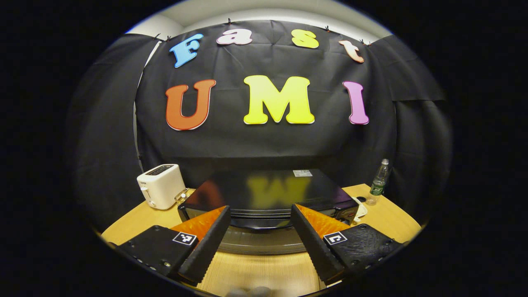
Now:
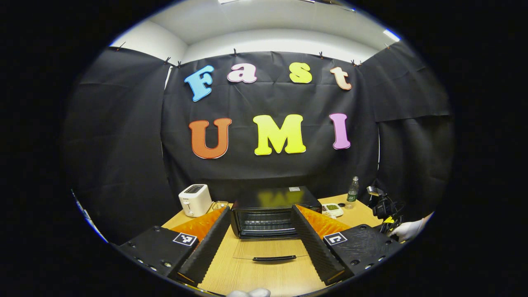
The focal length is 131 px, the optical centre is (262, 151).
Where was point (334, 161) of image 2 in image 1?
[350, 139]
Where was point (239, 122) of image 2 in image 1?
[225, 84]
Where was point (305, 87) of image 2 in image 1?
[311, 52]
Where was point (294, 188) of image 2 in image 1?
[302, 172]
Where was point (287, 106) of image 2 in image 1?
[289, 68]
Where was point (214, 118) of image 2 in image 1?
[195, 81]
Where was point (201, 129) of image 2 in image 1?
[179, 95]
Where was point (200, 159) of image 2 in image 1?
[174, 131]
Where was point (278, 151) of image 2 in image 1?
[276, 119]
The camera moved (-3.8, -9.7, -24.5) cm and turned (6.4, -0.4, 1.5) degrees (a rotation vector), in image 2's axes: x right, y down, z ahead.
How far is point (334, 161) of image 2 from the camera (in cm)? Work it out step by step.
Same point in image 1: (350, 139)
Lens distortion: too large to triangulate
Estimated depth ≈ 85.0 cm
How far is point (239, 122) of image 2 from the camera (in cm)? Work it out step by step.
Same point in image 1: (225, 84)
Lens distortion: too large to triangulate
Estimated depth ≈ 87.0 cm
